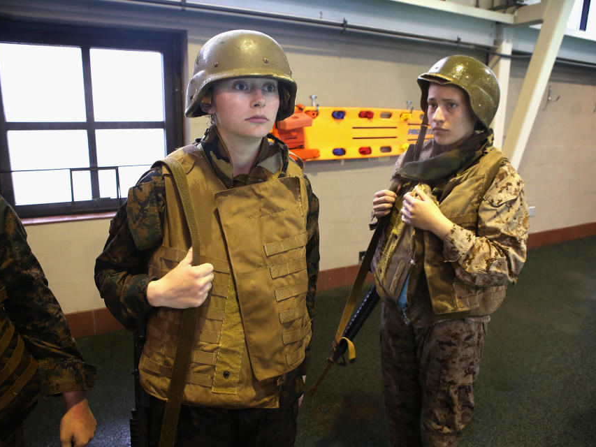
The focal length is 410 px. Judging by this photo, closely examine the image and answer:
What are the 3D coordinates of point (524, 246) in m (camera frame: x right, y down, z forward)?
(0.69, 0.07, 1.26)

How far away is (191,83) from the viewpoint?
1.03m

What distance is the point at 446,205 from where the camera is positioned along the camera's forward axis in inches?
51.4

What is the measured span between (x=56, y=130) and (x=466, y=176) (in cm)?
243

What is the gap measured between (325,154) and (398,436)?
2.13 meters

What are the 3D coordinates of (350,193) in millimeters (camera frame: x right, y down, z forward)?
(447, -259, 3511)

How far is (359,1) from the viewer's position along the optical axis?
3.04 meters

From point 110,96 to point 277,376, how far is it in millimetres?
2337

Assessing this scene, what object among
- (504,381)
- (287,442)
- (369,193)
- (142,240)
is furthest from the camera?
(369,193)

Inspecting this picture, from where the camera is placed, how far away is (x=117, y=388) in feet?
7.29

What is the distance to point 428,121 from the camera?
1.46 m

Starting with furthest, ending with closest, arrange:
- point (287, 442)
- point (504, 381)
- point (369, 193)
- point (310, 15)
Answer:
point (369, 193)
point (310, 15)
point (504, 381)
point (287, 442)

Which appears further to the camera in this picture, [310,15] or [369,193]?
[369,193]

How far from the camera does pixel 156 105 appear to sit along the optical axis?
2801 millimetres

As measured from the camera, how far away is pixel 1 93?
2.38m

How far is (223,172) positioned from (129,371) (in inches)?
72.7

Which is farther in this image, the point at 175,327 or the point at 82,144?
the point at 82,144

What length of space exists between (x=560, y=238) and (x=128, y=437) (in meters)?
5.34

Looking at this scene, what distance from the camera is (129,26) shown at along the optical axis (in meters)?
2.46

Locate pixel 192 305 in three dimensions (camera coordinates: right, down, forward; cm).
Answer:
(-23, 18, 91)

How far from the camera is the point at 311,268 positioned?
1270 millimetres

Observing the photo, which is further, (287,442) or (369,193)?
(369,193)

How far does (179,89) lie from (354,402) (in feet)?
7.40
